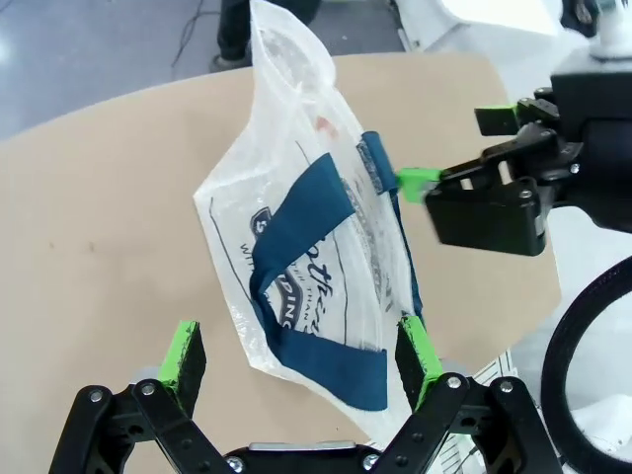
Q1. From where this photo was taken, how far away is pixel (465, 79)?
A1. 61.3 cm

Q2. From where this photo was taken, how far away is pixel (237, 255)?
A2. 43.7 cm

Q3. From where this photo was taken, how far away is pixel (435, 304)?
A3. 55.5 cm

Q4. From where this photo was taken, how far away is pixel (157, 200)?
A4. 42.2 cm

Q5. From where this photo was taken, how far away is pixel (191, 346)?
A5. 12.5 cm

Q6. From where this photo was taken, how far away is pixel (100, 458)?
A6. 7.3 cm

